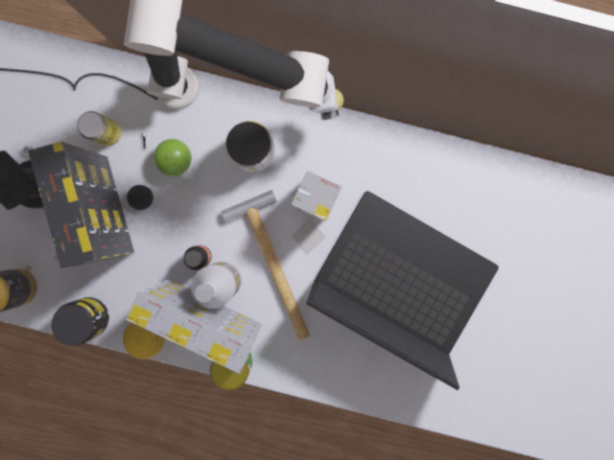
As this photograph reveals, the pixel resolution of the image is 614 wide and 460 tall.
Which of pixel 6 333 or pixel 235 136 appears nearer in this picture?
pixel 235 136

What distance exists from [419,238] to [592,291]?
1.201 feet

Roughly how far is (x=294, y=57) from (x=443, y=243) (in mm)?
574

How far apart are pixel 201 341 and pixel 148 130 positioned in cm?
50.0

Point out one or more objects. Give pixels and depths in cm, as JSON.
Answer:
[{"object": "jar", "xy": [80, 321], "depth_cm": 146.5}]

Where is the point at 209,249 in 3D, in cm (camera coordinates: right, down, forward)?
(-19.6, 4.0, 158.5)

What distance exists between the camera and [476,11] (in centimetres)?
125.0

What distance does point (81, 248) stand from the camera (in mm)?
1284

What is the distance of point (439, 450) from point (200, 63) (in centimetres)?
143.3

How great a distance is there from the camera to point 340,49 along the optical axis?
5.757ft

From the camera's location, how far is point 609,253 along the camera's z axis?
1.586 m

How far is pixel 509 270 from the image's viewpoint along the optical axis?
1.586 m

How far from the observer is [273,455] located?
8.240 ft

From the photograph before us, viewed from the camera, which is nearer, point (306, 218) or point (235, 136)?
point (235, 136)

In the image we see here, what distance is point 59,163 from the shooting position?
1283 millimetres

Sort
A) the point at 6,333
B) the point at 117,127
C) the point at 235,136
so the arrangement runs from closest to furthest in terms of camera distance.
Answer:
1. the point at 235,136
2. the point at 117,127
3. the point at 6,333

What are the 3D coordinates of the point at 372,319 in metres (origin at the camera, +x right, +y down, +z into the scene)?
(0.125, 0.171, 1.506)

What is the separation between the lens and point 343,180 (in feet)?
5.198
